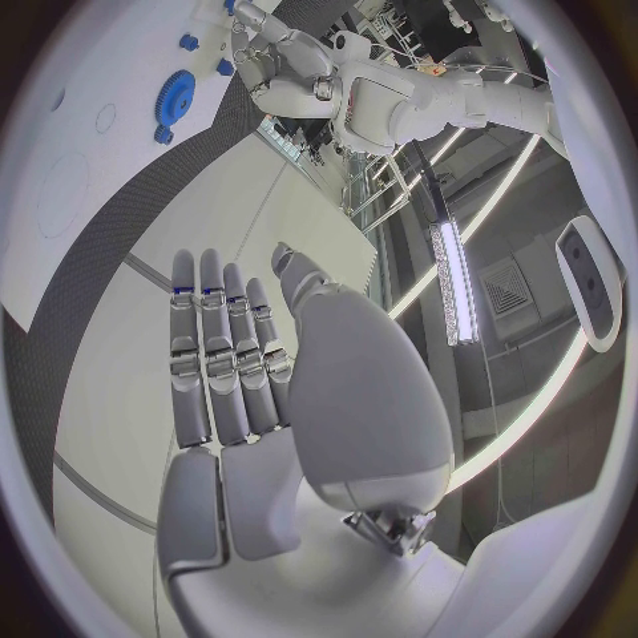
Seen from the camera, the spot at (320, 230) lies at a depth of 1.29 metres.
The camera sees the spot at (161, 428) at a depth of 0.80 metres.
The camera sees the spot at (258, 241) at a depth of 1.11 metres.
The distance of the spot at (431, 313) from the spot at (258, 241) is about 2.58 metres.
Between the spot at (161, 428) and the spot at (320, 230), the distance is 1.55 metres.
